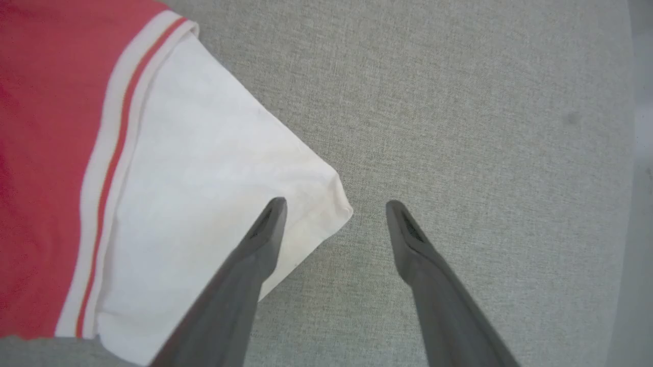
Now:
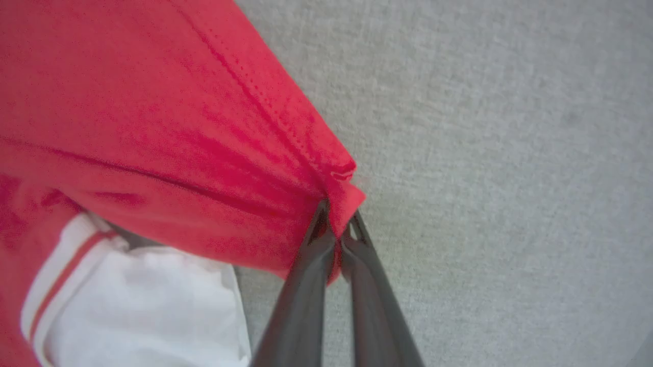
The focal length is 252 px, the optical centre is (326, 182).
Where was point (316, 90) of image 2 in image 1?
[301, 102]
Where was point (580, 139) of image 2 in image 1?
[493, 139]
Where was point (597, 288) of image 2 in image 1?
[545, 266]
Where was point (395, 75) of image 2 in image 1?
[354, 94]
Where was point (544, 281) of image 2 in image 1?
[495, 256]
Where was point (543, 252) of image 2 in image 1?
[487, 229]
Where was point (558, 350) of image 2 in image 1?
[529, 332]
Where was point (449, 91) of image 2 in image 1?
[392, 104]
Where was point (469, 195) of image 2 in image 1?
[418, 179]
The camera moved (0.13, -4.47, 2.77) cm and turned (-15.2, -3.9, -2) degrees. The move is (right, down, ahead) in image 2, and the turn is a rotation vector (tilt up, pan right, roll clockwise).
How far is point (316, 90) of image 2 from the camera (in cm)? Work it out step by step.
Same point in image 1: (301, 102)
Lens distortion: small
With the camera's turn undone = (301, 102) rotated by (15.2, 3.9, 2) degrees = (321, 19)
Disparity in y = 19 − 90 = -71 px
Pixels from centre = 19 − 182 = -163 px
Depth = (focal length × move down − pixels from centre × move ahead) / disparity = (252 × (-4.47) − (-163) × 2.77) / (-71) = (-1126.44 − (-451.51)) / (-71) = -674.93 / (-71) = 9.5 cm
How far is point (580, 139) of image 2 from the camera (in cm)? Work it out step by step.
Same point in image 1: (493, 139)
Lens distortion: too large to triangulate
Depth by eye ≈ 11.4 cm
